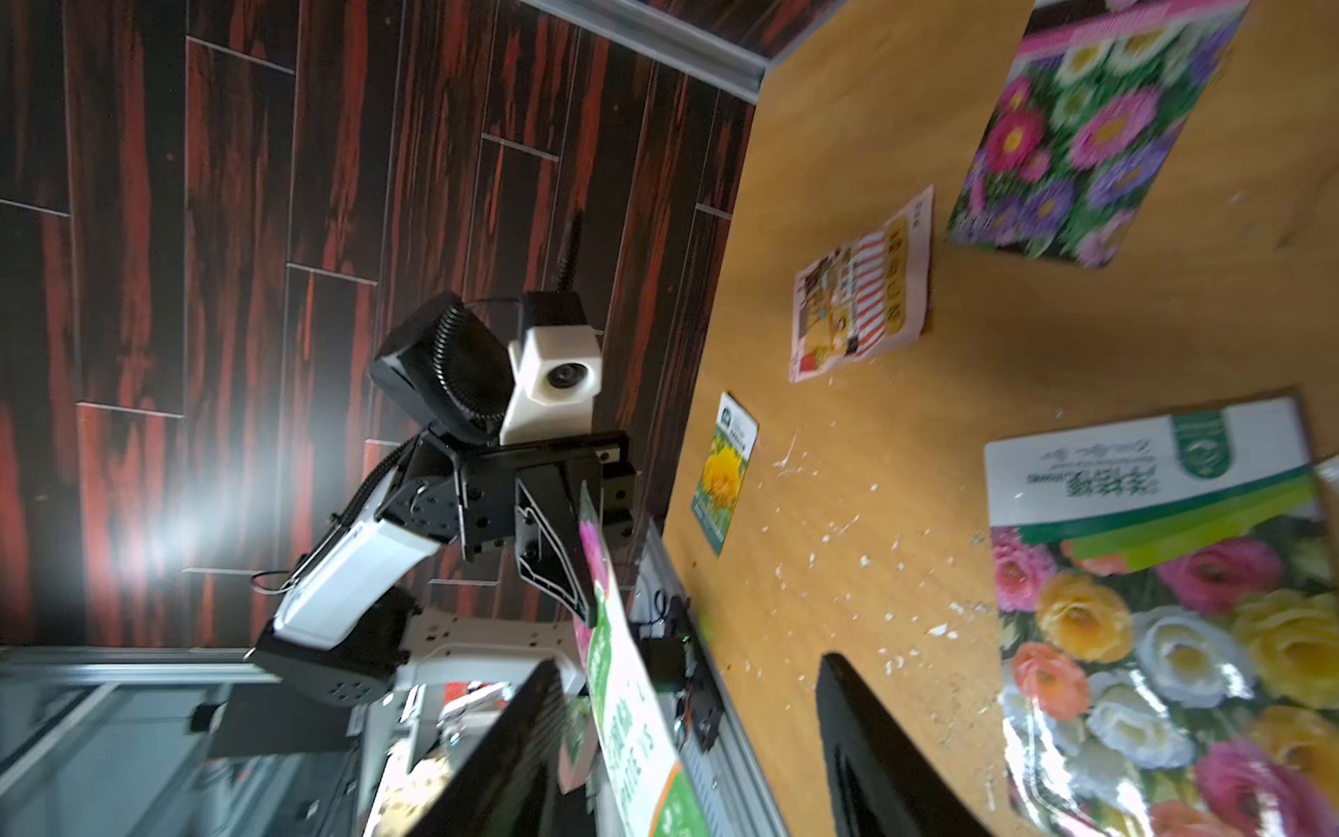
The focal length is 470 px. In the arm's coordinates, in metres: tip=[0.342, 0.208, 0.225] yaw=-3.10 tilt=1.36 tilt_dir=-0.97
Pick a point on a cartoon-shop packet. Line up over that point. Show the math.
Cartoon-shop packet: at (862, 291)
Spot straight below the gripper: (680, 682)
Gap right in the picture ≈ -0.123 m, after correcting for the viewing angle (in raw pixels, the point is right of the landing spot)
Gap up in the picture ≈ 0.283 m
Picture right, in the arm's axes = (cos(yaw), sin(yaw)) = (cos(-3.10), sin(-3.10)) = (-0.999, -0.042)
Picture up, in the arm's axes = (-sin(yaw), cos(yaw)) = (0.042, -0.999)
Move = gap right * picture right + gap up * picture up = -0.123 * (-0.999, -0.042) + 0.283 * (0.042, -0.999) = (0.135, -0.278) m
New position = tip + move = (0.342, 0.208) + (0.135, -0.278) = (0.477, -0.070) m
Distance to move = sqrt(0.135^2 + (-0.278)^2) = 0.309 m
Lined up already (within 0.02 m)? 0.309 >= 0.02, so no
